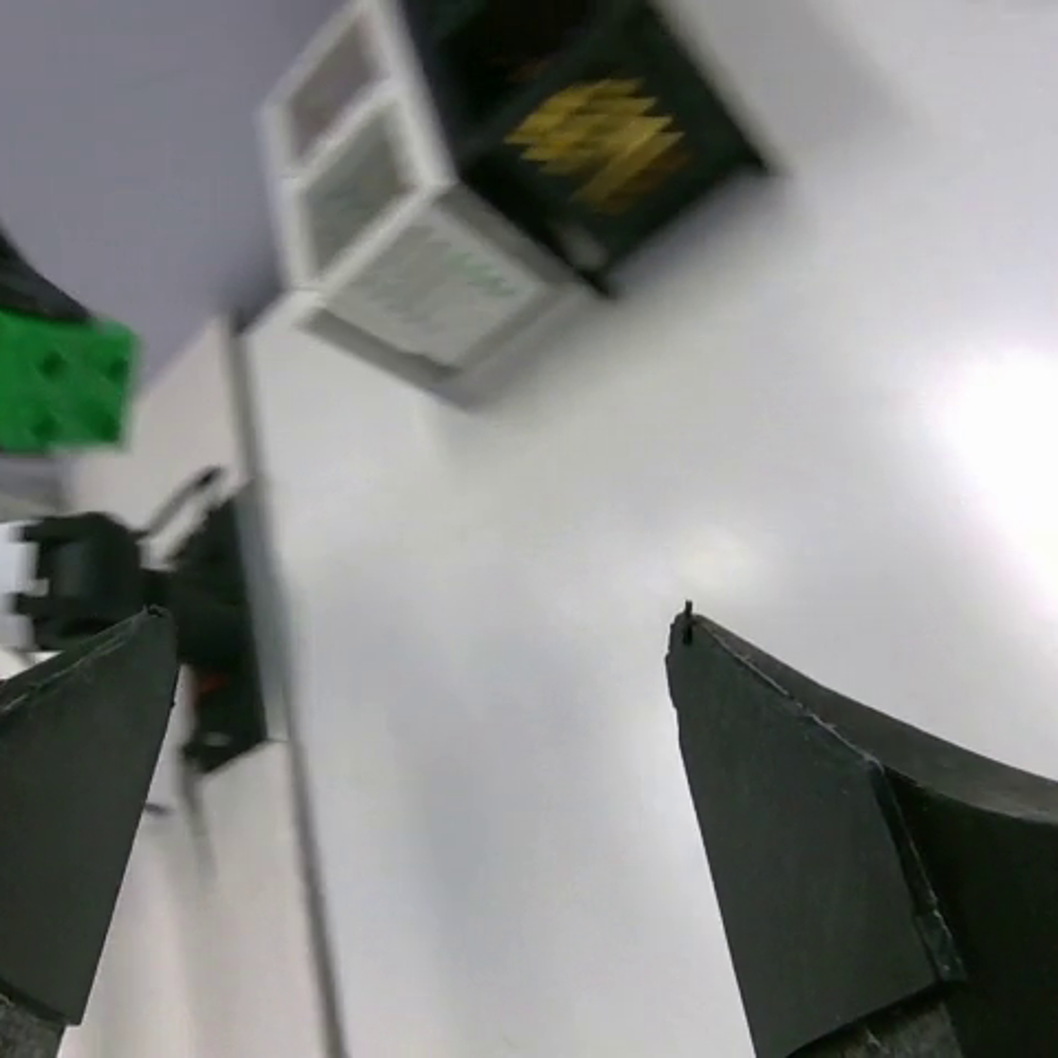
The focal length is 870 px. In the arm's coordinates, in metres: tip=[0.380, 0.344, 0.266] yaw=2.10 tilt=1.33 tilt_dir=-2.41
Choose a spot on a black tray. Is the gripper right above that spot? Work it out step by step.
Black tray: at (686, 166)
Where the gripper would land: (858, 765)
Error right in the image ≈ -0.029 m
Error up in the image ≈ 0.294 m
Image right, in the arm's axes = (cos(yaw), sin(yaw)) = (cos(2.10), sin(2.10)) = (-0.505, 0.863)
Image up, in the arm's axes = (-sin(yaw), cos(yaw)) = (-0.863, -0.505)
Move = error right · image right + error up · image up = -0.029 · (-0.505, 0.863) + 0.294 · (-0.863, -0.505) = (-0.239, -0.173) m
Goal = tip + move = (0.380, 0.344) + (-0.239, -0.173) = (0.141, 0.171) m
Distance to move = √((-0.239)² + (-0.173)²) = 0.295 m
Lined up (within 0.02 m)? 0.295 ≥ 0.02, so no
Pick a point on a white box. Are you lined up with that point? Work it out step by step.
White box: at (400, 210)
Where the gripper would land: (858, 765)
Error right in the image ≈ -0.135 m
Error up in the image ≈ 0.258 m
Image right, in the arm's axes = (cos(yaw), sin(yaw)) = (cos(2.10), sin(2.10)) = (-0.505, 0.863)
Image up, in the arm's axes = (-sin(yaw), cos(yaw)) = (-0.863, -0.505)
Move = error right · image right + error up · image up = -0.135 · (-0.505, 0.863) + 0.258 · (-0.863, -0.505) = (-0.154, -0.247) m
Goal = tip + move = (0.380, 0.344) + (-0.154, -0.247) = (0.226, 0.097) m
Distance to move = √((-0.154)² + (-0.247)²) = 0.291 m
Lined up (within 0.02 m)? 0.291 ≥ 0.02, so no
